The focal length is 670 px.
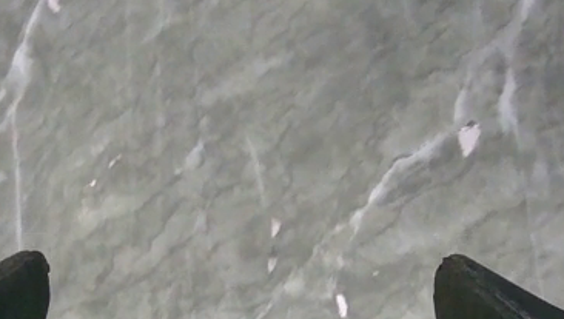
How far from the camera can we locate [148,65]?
28.5cm

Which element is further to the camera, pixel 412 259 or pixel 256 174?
pixel 256 174

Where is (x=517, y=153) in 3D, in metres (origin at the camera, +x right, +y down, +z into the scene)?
(0.079, -0.002, 0.227)

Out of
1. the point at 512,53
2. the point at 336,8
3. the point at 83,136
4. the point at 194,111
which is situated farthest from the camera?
the point at 83,136

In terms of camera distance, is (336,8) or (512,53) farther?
(336,8)

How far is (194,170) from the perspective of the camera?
0.273 m

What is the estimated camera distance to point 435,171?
0.237m

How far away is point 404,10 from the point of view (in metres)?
0.245

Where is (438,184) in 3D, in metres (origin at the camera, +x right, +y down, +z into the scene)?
(0.055, 0.009, 0.236)

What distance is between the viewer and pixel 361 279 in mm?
244

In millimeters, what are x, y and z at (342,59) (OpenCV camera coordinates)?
(23, -37, 253)

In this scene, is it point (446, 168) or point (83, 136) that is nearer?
point (446, 168)

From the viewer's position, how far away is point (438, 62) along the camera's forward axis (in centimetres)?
23.9

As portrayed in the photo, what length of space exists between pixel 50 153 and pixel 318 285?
14.0cm

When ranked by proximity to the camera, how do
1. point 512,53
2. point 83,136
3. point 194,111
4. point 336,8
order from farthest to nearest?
point 83,136
point 194,111
point 336,8
point 512,53

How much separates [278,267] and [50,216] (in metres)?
0.114

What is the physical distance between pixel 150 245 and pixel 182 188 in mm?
29

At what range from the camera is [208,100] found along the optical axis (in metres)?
0.273

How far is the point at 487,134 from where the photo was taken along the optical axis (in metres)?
0.231

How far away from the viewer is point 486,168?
9.07 inches

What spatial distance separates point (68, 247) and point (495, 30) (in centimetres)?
19.8

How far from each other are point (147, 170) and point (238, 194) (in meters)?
0.044

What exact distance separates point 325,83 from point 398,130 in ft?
0.109
